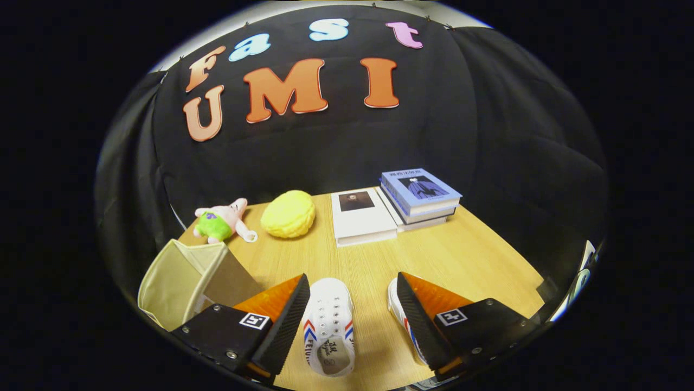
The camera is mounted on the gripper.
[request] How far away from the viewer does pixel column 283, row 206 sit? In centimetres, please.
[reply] 45.3
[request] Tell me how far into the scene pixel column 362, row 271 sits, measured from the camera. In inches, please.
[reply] 13.9
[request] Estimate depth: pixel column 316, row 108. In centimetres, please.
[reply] 61.9
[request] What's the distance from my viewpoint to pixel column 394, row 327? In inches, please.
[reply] 8.7
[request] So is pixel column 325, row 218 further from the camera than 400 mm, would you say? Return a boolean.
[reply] true
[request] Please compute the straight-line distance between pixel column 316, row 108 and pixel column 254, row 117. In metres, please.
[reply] 0.275
